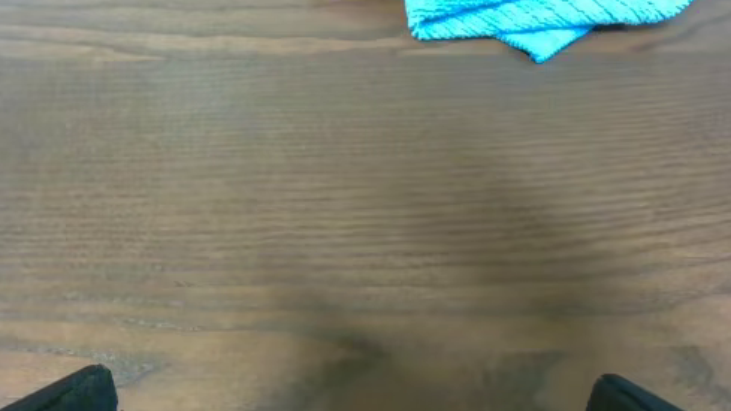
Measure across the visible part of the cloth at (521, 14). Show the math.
Actual span ≈ 15.9 cm
Edge pixels: (407, 14), (676, 14)
Span in the image = 676 - 407 = 269 px
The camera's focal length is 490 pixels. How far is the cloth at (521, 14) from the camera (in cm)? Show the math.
Depth = focal length × actual span / span in the image = 490 × 15.9 / 269 = 29.0 cm
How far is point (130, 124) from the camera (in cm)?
25.5
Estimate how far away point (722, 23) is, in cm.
30.1
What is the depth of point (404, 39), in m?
0.290
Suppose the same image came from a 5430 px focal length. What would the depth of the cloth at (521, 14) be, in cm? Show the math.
Depth = focal length × actual span / span in the image = 5430 × 15.9 / 269 = 321.0 cm
